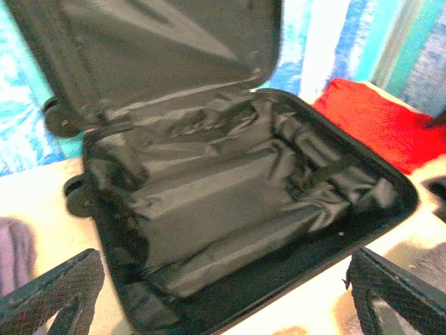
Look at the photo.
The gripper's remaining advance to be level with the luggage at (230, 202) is 28 cm.
